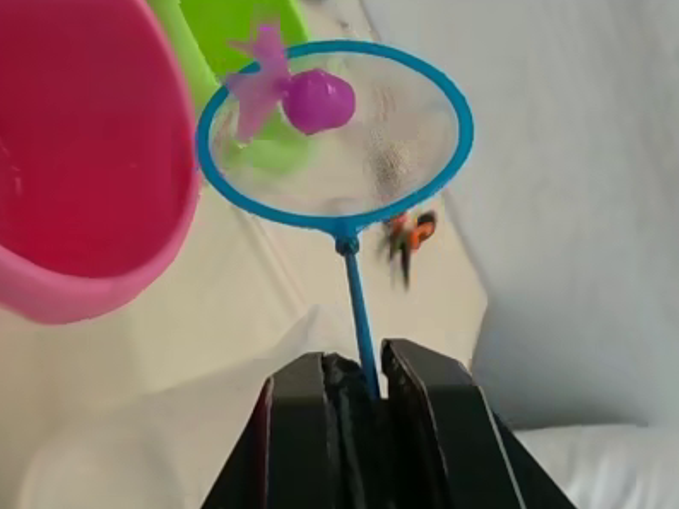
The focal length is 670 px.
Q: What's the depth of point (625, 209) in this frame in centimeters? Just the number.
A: 77.9
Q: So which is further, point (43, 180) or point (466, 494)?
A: point (43, 180)
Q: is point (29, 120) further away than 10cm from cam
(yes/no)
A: Yes.
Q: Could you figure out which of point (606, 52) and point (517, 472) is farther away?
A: point (606, 52)
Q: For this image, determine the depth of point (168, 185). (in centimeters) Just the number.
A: 21.1
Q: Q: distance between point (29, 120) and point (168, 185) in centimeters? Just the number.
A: 7.1
